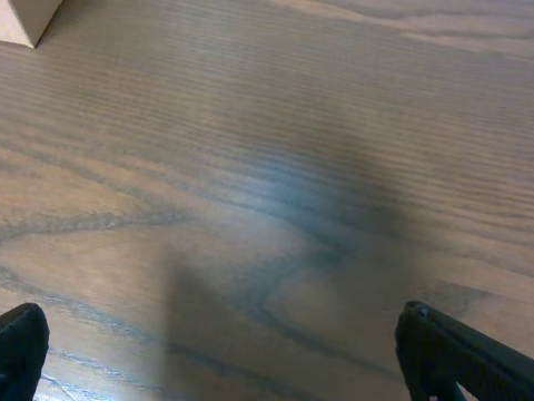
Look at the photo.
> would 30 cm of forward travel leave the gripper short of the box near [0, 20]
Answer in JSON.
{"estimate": false}
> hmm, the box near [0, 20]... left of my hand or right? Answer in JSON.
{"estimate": "left"}
